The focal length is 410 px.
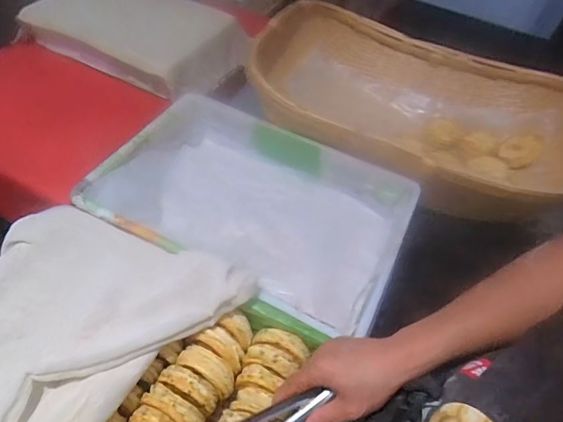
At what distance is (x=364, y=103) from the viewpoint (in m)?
1.261

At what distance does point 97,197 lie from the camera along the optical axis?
2.520 feet

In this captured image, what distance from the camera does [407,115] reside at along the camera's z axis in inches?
48.04

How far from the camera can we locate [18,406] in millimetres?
507

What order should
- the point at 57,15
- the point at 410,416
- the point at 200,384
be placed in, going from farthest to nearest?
1. the point at 57,15
2. the point at 200,384
3. the point at 410,416

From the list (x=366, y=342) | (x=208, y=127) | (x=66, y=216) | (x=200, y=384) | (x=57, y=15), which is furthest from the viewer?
(x=57, y=15)

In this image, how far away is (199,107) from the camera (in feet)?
3.370

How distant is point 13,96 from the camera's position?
1.287 metres

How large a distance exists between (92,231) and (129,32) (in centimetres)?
78.3

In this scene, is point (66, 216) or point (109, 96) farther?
point (109, 96)

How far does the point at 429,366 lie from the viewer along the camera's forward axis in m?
0.464

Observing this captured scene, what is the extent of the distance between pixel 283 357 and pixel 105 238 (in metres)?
0.367

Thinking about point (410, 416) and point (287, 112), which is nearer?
point (410, 416)

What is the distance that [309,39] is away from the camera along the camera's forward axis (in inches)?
45.01

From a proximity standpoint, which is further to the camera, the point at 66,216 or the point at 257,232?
the point at 257,232

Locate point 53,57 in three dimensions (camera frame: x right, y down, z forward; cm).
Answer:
(-78.3, -52.8, 134.0)

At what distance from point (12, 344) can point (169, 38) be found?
39.55 inches

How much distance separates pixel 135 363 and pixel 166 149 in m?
0.582

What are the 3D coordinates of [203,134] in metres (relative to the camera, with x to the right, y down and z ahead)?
(-0.204, -0.197, 1.041)

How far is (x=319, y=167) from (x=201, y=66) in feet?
2.122

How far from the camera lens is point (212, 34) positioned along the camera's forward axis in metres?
1.320

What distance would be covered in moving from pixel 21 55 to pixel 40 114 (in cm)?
20.9

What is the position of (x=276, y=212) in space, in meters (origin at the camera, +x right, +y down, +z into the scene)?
(-0.013, 0.002, 0.920)
